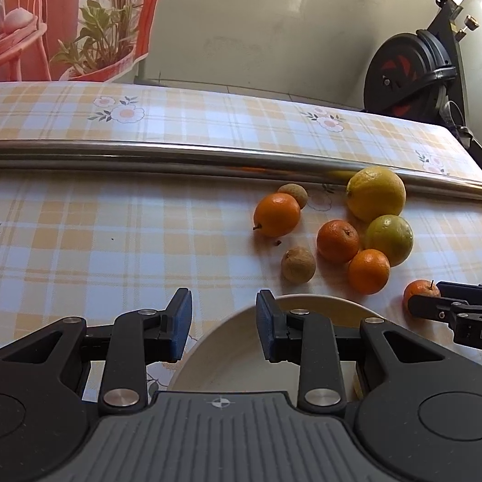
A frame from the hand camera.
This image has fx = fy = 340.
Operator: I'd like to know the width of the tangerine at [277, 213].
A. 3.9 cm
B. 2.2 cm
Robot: A. 3.9 cm
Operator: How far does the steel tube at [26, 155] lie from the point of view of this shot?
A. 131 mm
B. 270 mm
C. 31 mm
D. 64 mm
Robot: B. 270 mm
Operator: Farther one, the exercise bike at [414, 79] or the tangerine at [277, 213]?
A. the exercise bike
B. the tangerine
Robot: A. the exercise bike
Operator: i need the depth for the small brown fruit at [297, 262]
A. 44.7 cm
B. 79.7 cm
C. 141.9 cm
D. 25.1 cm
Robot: D. 25.1 cm
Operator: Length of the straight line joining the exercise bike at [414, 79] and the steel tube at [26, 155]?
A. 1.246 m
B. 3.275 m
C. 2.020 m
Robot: A. 1.246 m
